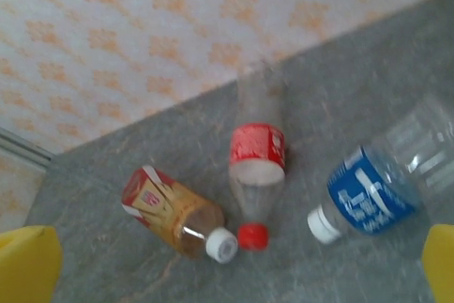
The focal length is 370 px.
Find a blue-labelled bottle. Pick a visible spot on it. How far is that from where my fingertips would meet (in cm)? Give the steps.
Where the fingertips would meet: at (241, 242), depth ≈ 9.3 cm
Blue-labelled bottle: at (393, 174), depth ≈ 28.3 cm
Ahead = object depth − fingertip depth = 28.3 − 9.3 = 19.0 cm
Right of the fingertips ≈ 11.9 cm
Down from the fingertips ≈ 1.9 cm
Distance = √(ahead² + right² + down²) = √(19.0² + 11.9² + 1.9²) = 22.5 cm
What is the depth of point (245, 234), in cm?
35.7
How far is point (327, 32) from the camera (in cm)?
50.3
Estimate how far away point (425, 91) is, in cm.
37.3
